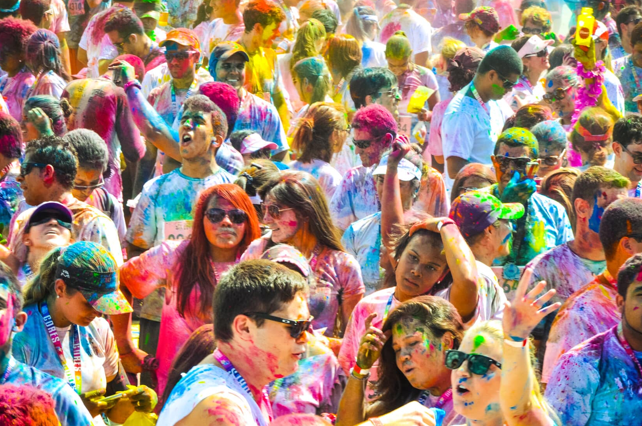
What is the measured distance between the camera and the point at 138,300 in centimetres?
1005

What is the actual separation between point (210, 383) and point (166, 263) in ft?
12.9

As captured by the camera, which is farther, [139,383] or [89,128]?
[89,128]

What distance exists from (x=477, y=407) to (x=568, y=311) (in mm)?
2786

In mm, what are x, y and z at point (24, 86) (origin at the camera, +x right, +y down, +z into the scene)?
(-2555, -1091, 15191)

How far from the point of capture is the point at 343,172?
1442 cm

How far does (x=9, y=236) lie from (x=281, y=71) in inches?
354

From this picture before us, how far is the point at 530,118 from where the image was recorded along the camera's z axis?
43.8 feet

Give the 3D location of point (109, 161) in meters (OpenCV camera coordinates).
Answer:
(-1.55, -0.38, 12.87)

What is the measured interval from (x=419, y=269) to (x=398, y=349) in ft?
3.60

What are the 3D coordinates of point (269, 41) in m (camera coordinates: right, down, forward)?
(-0.50, -1.66, 17.06)

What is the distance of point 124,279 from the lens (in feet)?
31.0

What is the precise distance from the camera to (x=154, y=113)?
500 inches

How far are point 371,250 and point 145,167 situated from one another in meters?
5.01

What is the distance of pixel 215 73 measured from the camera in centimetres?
1461

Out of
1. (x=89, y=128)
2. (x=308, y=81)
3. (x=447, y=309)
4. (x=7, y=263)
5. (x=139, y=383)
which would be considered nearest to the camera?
(x=447, y=309)

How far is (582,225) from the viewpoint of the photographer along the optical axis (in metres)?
9.66

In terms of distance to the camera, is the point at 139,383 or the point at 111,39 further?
the point at 111,39

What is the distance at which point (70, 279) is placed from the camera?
7111 mm

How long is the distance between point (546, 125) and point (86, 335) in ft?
19.2

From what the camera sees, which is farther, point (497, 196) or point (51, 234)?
point (497, 196)

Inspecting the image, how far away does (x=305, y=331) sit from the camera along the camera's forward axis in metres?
5.97

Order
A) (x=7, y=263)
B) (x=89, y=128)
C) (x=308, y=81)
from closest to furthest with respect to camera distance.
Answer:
(x=7, y=263), (x=89, y=128), (x=308, y=81)
